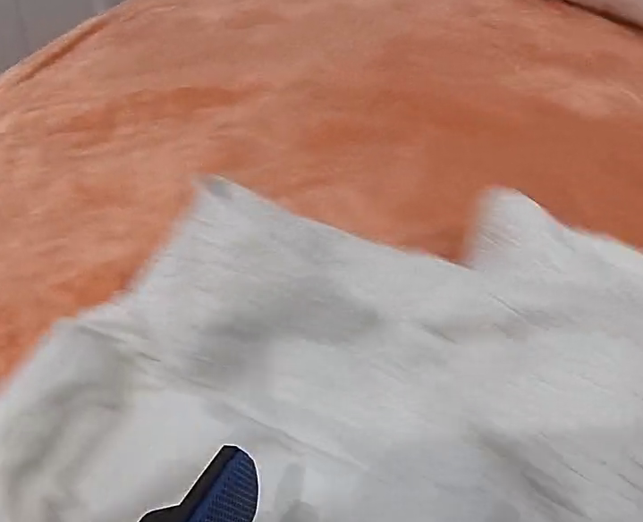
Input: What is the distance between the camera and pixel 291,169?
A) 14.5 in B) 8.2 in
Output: A
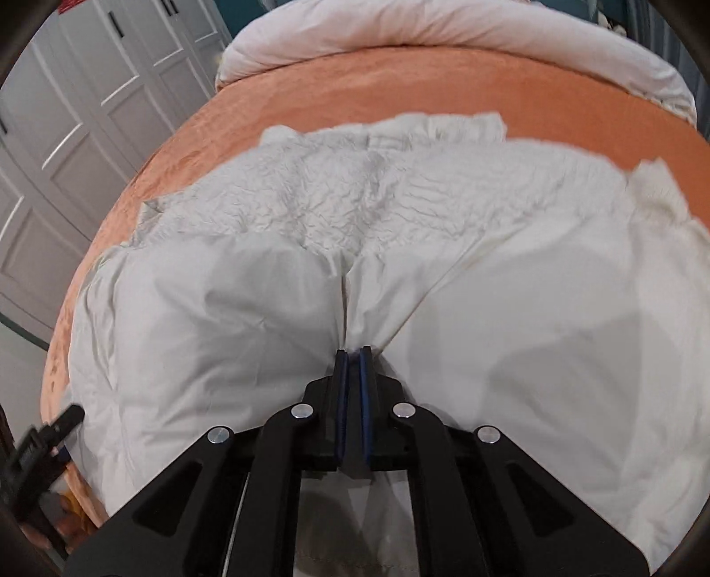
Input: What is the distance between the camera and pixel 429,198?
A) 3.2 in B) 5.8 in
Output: B
